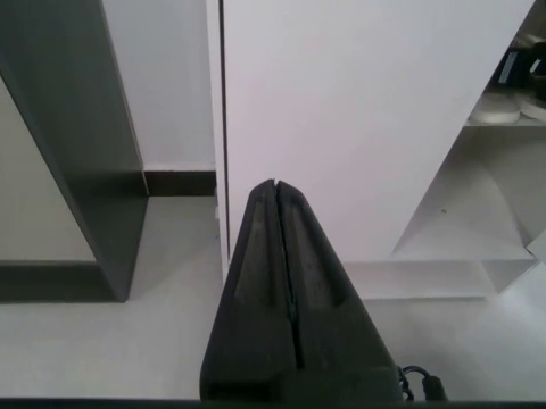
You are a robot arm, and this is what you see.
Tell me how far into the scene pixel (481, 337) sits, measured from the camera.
62.7 cm
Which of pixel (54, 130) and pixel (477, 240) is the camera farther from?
Pixel (477, 240)
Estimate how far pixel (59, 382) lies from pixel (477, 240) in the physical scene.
65.5 cm
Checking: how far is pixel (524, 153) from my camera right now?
58.5 cm
